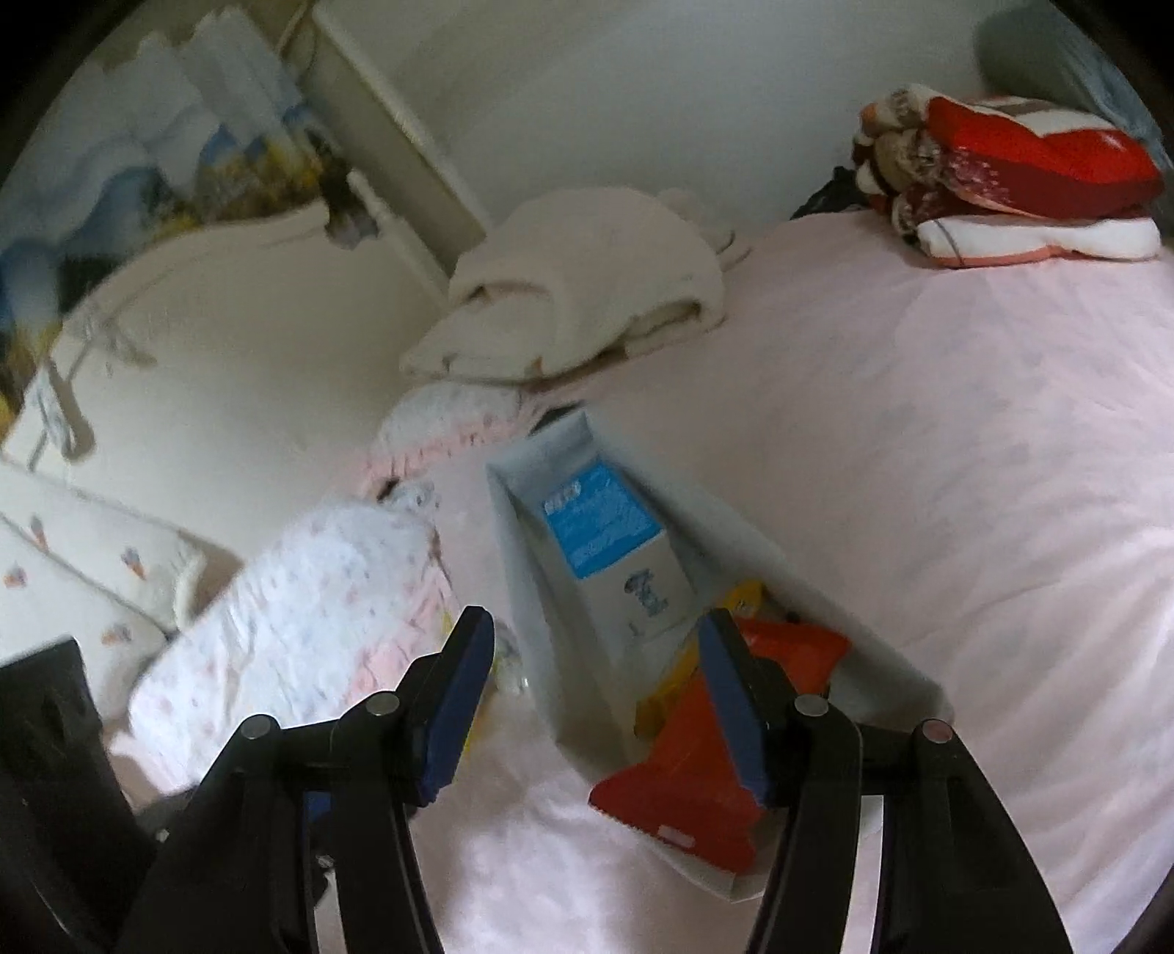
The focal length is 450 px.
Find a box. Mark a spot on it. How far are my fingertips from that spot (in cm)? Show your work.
Where the fingertips would meet: at (600, 627), depth ~ 12.9 cm
Box: at (633, 584), depth ~ 27.0 cm
Forward = object depth - fingertip depth = 27.0 - 12.9 = 14.1 cm
Right of the fingertips ~ 2.1 cm
Down from the fingertips ~ 1.3 cm
Total distance = sqrt(forward**2 + right**2 + down**2) = sqrt(14.1**2 + 2.1**2 + 1.3**2) = 14.3 cm
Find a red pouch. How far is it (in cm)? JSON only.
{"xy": [682, 796], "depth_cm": 13.7}
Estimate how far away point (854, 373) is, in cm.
37.6
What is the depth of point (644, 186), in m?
0.89
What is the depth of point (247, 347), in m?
0.66
